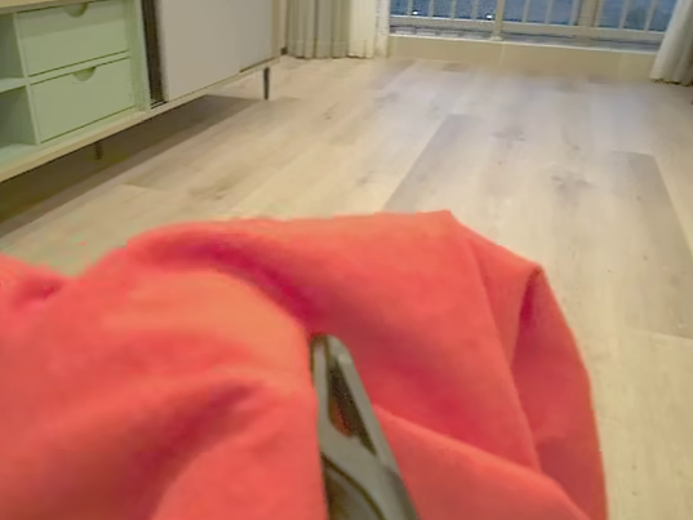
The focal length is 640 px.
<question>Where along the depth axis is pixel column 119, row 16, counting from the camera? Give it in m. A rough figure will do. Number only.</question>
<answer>1.7</answer>
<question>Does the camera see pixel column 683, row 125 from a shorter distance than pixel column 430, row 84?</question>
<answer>yes</answer>
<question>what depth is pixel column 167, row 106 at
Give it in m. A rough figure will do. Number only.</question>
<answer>1.9</answer>
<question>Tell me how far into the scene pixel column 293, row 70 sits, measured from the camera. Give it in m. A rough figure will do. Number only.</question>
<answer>3.4</answer>
